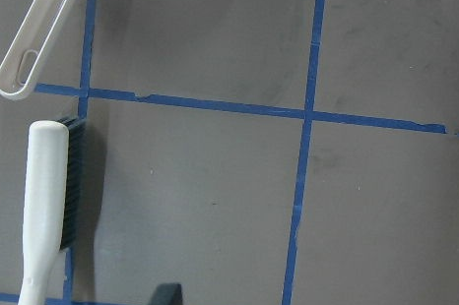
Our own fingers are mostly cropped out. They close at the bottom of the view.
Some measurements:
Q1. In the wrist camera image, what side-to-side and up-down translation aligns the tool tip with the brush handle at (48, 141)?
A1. Roughly 24.2 cm left and 1.8 cm up.

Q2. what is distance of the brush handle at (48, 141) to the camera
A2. Close to 43.9 cm.

